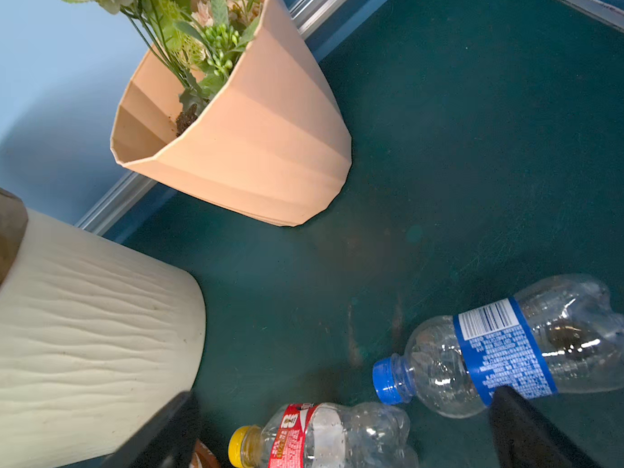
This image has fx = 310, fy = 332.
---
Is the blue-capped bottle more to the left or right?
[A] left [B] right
[B]

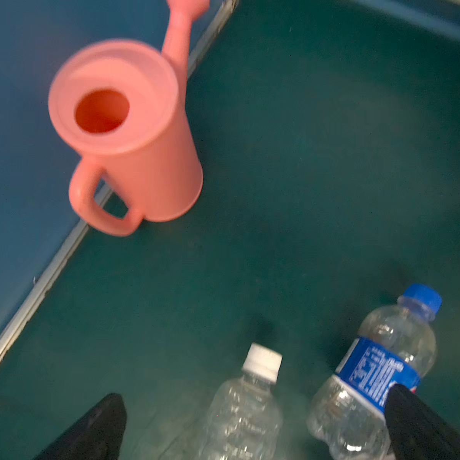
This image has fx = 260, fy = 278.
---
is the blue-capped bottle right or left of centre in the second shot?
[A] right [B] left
[A]

